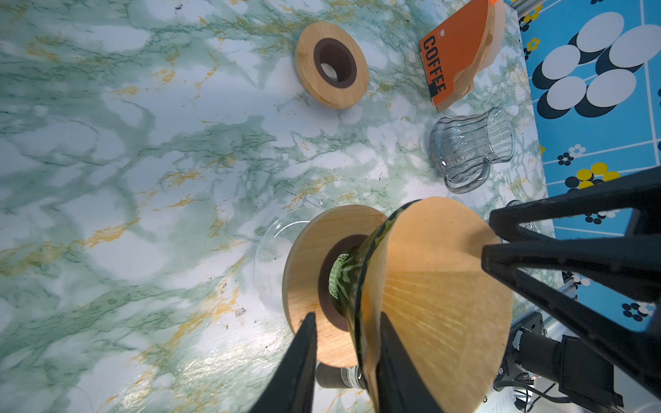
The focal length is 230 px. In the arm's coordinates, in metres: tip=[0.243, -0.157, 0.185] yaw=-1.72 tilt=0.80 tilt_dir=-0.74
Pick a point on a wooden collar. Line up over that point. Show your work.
Wooden collar: at (312, 257)
Where the gripper would land: (342, 324)
Gap right in the picture ≈ 0.008 m (as if seen from straight overhead; perspective puts the point's pixel left of the landing spot)
Gap up in the picture ≈ 0.021 m
Picture right, in the arm's axes = (cos(yaw), sin(yaw)) = (cos(-1.72), sin(-1.72)) = (-0.149, -0.989)
Picture up, in the arm's axes = (-sin(yaw), cos(yaw)) = (0.989, -0.149)
Move = gap right × picture right + gap up × picture up = 0.008 × (-0.149, -0.989) + 0.021 × (0.989, -0.149) = (0.020, -0.011) m
Target = tip + move = (0.243, -0.157) + (0.020, -0.011) = (0.263, -0.168) m
Length of the move = √(0.020² + (-0.011)²) = 0.023 m
Lined up before moving (within 0.02 m)? 0.023 ≥ 0.02, so no
